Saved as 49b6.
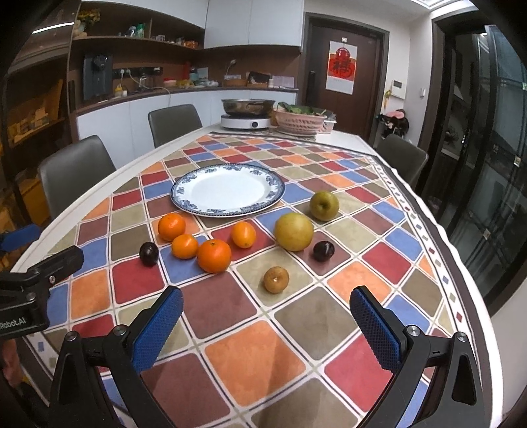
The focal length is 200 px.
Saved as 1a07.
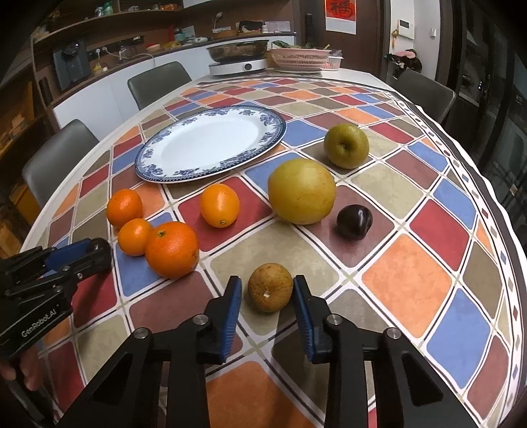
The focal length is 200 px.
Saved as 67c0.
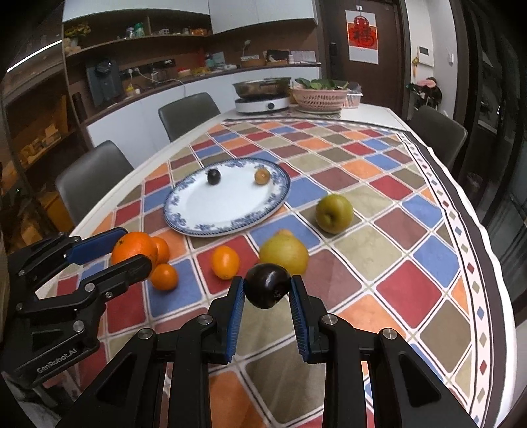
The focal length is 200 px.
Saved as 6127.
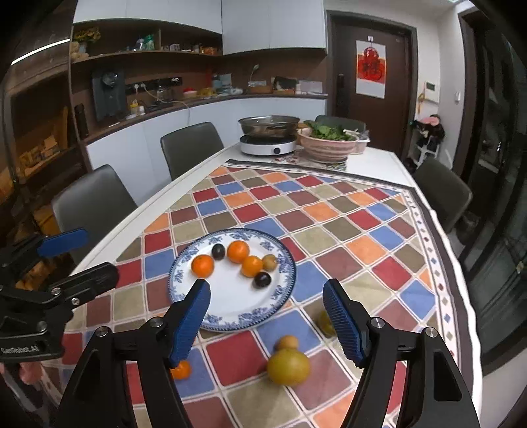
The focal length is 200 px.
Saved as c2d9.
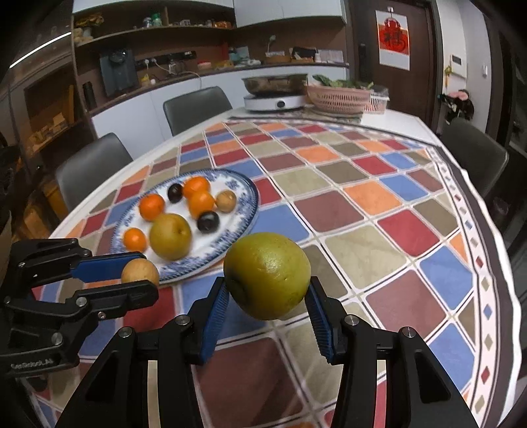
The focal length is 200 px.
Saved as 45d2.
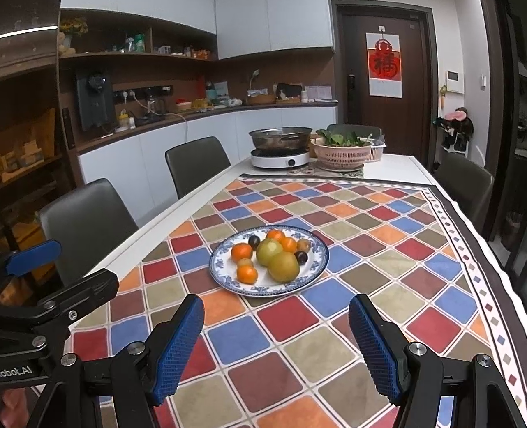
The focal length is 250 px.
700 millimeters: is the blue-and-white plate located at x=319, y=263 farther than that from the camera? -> No
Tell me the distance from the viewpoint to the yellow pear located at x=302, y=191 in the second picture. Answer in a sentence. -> The yellow pear located at x=302, y=191 in the second picture sits about 130 millimeters away.
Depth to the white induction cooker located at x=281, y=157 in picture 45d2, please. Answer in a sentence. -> It's about 958 millimeters away.
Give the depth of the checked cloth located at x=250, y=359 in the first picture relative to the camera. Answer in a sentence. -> I'd estimate 153 millimeters.
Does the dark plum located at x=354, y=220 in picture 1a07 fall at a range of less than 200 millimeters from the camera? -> Yes
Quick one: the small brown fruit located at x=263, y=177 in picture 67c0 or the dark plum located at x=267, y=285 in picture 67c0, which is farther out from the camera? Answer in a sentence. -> That's the small brown fruit.
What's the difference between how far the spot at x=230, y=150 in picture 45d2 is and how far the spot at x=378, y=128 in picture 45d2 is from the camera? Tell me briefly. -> Roughly 729 millimeters.
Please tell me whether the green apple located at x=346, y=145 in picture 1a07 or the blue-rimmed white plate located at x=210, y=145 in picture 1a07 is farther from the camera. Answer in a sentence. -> The farther one is the blue-rimmed white plate.
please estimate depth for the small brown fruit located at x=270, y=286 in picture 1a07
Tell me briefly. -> Roughly 108 millimeters from the viewpoint.
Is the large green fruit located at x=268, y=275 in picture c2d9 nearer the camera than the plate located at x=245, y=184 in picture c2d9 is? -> Yes
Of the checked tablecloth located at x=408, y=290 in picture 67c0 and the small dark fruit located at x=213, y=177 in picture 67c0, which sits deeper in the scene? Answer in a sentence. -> I think the small dark fruit.
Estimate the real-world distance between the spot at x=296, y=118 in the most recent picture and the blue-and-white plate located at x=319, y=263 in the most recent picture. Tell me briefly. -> Estimated: 1858 millimeters.
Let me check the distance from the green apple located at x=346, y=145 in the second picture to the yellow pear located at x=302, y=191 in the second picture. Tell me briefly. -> Just about 93 millimeters.
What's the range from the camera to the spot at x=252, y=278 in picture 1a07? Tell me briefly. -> About 115 millimeters from the camera.
